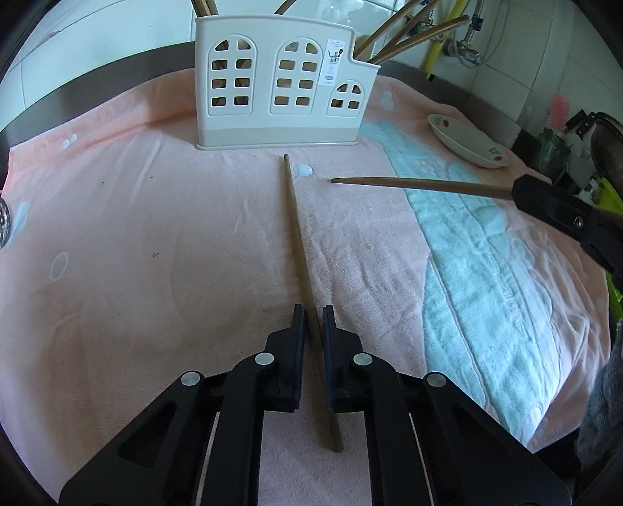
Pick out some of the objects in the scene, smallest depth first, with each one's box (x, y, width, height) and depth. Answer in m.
white plastic utensil holder: [195, 15, 185, 135]; 0.175 m
white floral plate: [428, 114, 82, 55]; 0.382 m

